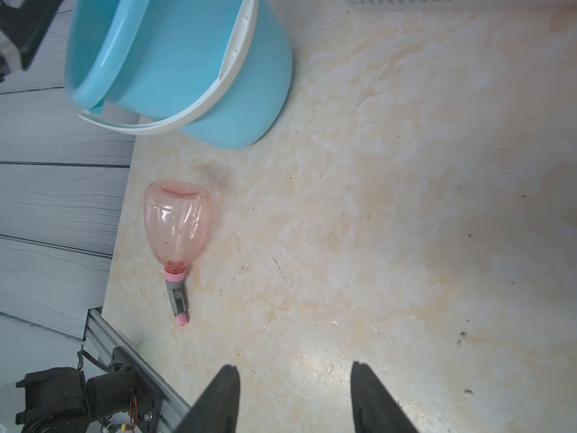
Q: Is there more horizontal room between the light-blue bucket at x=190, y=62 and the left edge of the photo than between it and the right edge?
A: No.
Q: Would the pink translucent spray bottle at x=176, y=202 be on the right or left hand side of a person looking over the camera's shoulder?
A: Left.
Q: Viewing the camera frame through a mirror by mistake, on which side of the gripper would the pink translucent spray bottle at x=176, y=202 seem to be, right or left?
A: Right.
